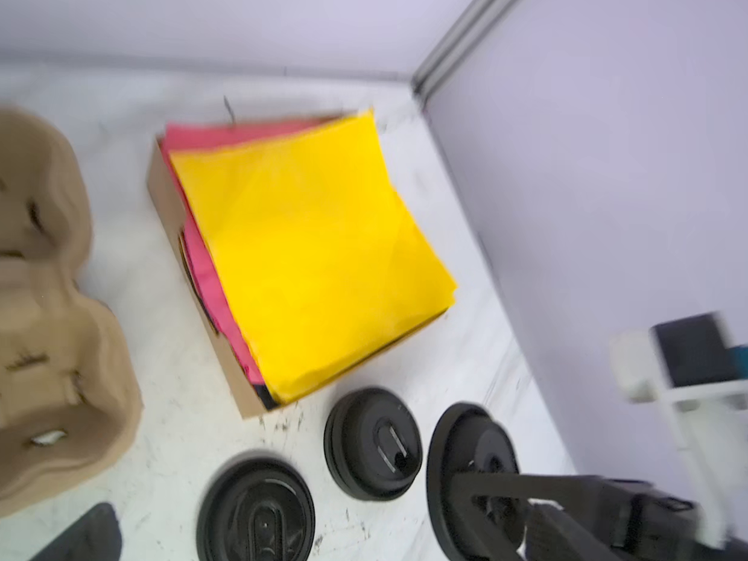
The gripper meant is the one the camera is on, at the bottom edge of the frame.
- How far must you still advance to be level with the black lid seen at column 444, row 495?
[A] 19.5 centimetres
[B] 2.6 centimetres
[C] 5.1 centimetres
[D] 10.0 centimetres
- [D] 10.0 centimetres
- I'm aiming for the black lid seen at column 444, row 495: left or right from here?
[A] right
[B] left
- [A] right
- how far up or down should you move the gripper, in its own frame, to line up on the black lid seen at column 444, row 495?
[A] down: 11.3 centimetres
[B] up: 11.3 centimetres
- [A] down: 11.3 centimetres
